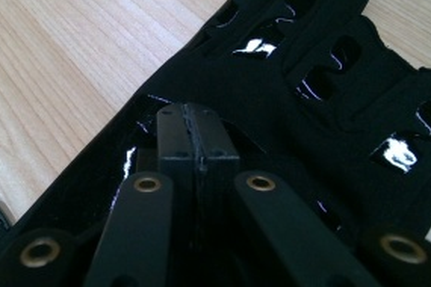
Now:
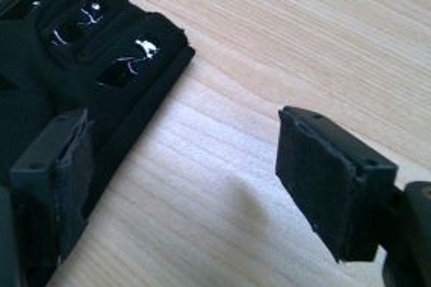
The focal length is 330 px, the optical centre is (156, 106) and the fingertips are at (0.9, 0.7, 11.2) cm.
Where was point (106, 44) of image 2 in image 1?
[373, 107]
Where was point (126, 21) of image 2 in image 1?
[391, 77]
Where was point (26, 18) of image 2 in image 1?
[268, 58]
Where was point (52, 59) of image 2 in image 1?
[306, 119]
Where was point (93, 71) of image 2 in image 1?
[363, 145]
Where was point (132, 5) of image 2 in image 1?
[389, 50]
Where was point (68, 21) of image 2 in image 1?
[317, 67]
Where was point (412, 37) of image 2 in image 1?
out of view
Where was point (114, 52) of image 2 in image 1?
[388, 121]
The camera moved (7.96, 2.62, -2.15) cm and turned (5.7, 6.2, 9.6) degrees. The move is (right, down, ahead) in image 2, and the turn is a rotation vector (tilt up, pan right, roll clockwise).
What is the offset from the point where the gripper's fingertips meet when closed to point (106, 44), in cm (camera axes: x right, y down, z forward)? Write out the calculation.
Same point in image 1: (373, 107)
Lens distortion: small
Without the rotation = (373, 107) rotated by (-5.7, -6.2, -9.6) degrees = (325, 108)
Parallax in x = 325 - 106 = 219 px
Pixels from centre = 325 - 156 = 169 px
Depth = (focal length * move right - pixels from centre * move ahead) / parallax = (330 * 7.96 - 169 * (-2.15)) / 219 = (2626.8 - (-363.35)) / 219 = 2990.15 / 219 = 13.7 cm
Right of the camera = (x - centre x) * depth / focal length = (106 - 156) * 13.7 / 330 = -2.1 cm
Down from the camera = (y - centre y) * depth / focal length = (44 - 106) * 13.7 / 330 = -2.6 cm
Offset = (right, down, depth) - fingertips = (-2.1, -2.6, 13.7) - (0.9, 0.7, 11.2) = (-3.0, -3.3, 2.5) cm
If I closed now, would that point be between the fingertips? no
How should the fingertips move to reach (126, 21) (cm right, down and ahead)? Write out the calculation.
Same point in image 1: (391, 77)
Lens distortion: small
Without the rotation = (391, 77) rotated by (-5.7, -6.2, -9.6) degrees = (335, 78)
Parallax in x = 335 - 126 = 209 px
Pixels from centre = 335 - 156 = 179 px
Depth = (focal length * move right - pixels from centre * move ahead) / parallax = (330 * 7.96 - 179 * (-2.15)) / 209 = (2626.8 - (-384.85)) / 209 = 3011.65 / 209 = 14.4 cm
Right of the camera = (x - centre x) * depth / focal length = (126 - 156) * 14.4 / 330 = -1.3 cm
Down from the camera = (y - centre y) * depth / focal length = (21 - 106) * 14.4 / 330 = -3.7 cm
Offset = (right, down, depth) - fingertips = (-1.3, -3.7, 14.4) - (0.9, 0.7, 11.2) = (-2.2, -4.4, 3.2) cm
If I closed now, would that point be between the fingertips? no
